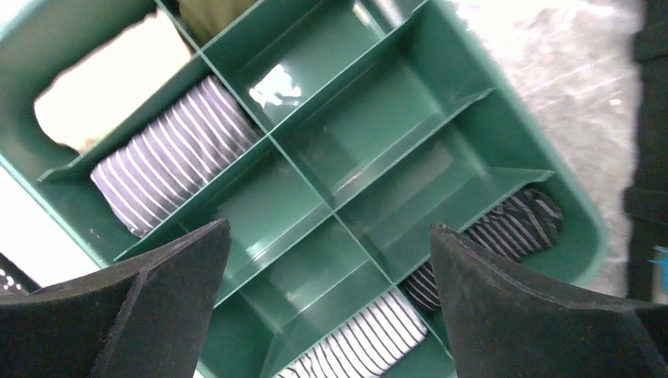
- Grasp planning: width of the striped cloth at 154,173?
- 50 mm.
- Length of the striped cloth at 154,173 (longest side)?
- 100 mm.
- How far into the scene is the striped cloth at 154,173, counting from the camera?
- 207 mm.
